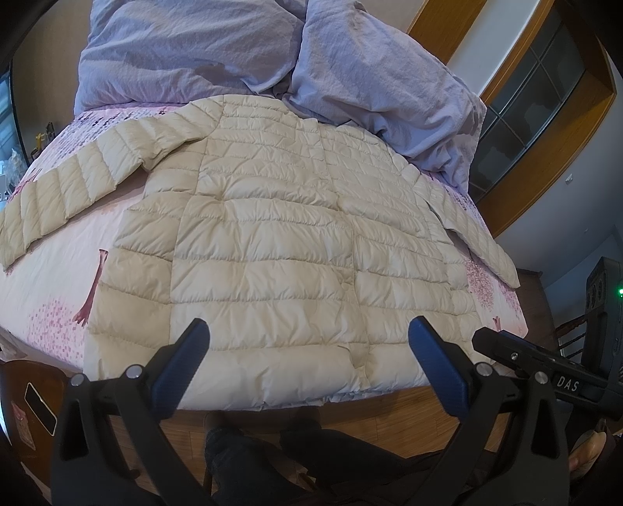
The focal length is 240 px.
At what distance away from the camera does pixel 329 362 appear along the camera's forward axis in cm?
18.6

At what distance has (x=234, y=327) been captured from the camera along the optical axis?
188mm

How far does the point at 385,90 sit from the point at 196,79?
414 millimetres

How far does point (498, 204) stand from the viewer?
51.51 inches

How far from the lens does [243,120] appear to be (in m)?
0.380

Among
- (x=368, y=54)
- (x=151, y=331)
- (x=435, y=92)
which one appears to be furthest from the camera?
(x=435, y=92)

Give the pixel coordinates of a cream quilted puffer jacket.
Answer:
(280, 249)

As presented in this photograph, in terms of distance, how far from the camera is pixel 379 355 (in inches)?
8.52

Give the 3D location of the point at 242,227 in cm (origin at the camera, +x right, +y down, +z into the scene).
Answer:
(-7.2, -2.9, 24.5)

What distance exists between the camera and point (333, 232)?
28.1cm

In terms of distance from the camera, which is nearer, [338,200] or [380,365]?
[380,365]

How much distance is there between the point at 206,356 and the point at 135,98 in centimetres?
58.1

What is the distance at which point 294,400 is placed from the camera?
0.173m

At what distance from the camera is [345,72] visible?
408 mm

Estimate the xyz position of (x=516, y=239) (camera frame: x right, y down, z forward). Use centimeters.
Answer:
(163.6, -12.0, 137.5)

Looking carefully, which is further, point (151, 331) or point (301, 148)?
point (301, 148)

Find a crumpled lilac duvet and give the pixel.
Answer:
[234, 50]

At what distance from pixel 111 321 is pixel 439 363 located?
0.236 metres

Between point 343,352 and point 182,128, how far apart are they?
0.398 metres

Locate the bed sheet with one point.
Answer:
(51,280)
